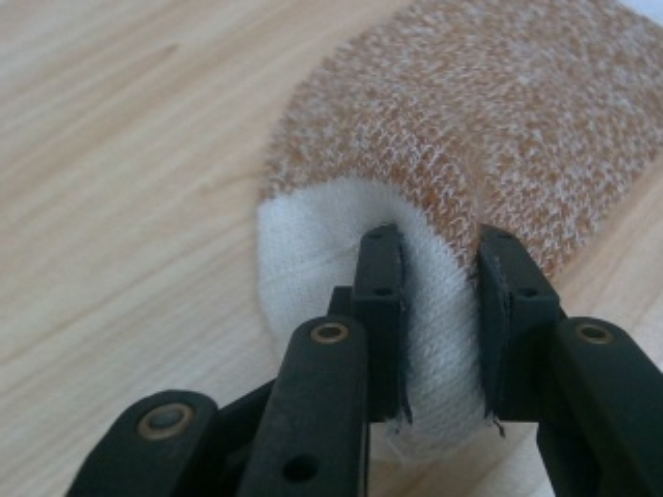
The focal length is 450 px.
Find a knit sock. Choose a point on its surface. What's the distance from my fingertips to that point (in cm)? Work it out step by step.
Where the fingertips would meet: at (432, 278), depth: about 11.4 cm
Knit sock: at (489, 114), depth: about 11.7 cm
Forward = object depth - fingertip depth = 11.7 - 11.4 = 0.3 cm
Right of the fingertips: about 1.5 cm
Down from the fingertips: about -4.2 cm
Distance = sqrt(forward^2 + right^2 + down^2) = sqrt(0.3^2 + 1.5^2 + (-4.2)^2) = 4.5 cm
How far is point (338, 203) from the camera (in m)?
0.110
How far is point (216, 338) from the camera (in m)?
0.117
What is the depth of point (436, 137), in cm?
10.8
